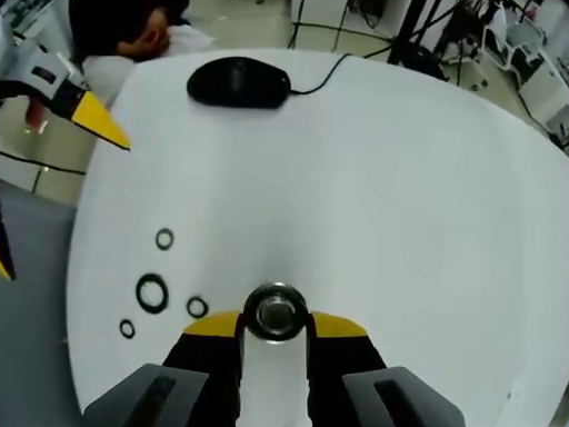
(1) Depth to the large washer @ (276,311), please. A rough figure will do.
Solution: approximately 5 in
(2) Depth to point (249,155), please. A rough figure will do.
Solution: approximately 8 in
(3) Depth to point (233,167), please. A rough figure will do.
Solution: approximately 8 in
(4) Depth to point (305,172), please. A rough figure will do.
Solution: approximately 8 in
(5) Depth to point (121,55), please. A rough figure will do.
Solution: approximately 21 in
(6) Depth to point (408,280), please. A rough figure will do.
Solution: approximately 7 in
